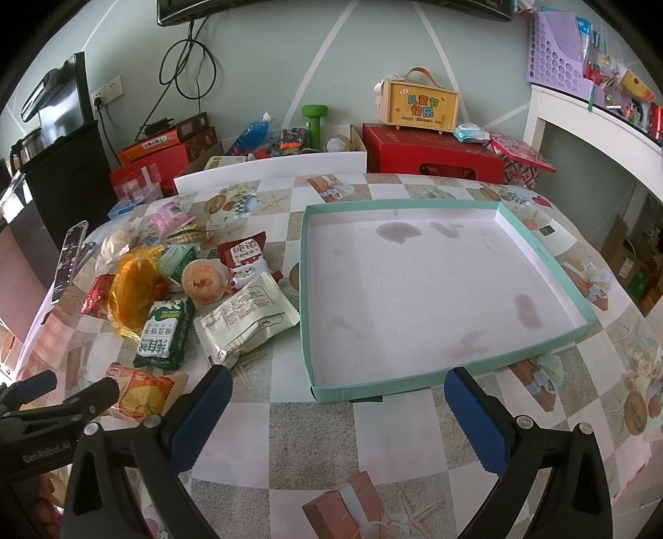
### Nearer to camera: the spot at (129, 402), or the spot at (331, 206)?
the spot at (129, 402)

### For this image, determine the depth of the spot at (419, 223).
~0.321 m

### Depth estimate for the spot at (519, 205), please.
~0.358 m

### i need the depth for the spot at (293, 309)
~0.210 m

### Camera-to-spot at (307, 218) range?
~0.302 m

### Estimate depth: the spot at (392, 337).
~0.208 m

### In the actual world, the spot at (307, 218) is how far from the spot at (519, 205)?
~0.383 m

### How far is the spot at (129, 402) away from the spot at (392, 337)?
~0.220 m

